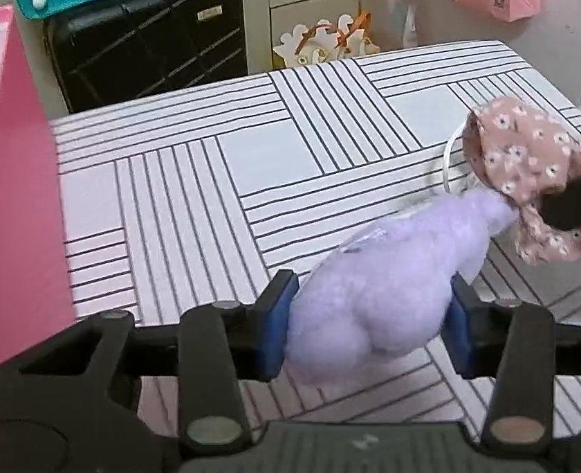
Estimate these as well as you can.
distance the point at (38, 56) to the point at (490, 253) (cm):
97.5
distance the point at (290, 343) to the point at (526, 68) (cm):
37.4
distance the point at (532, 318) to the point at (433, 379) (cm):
14.5
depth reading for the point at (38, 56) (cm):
92.0
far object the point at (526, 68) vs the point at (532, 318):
point at (526, 68)
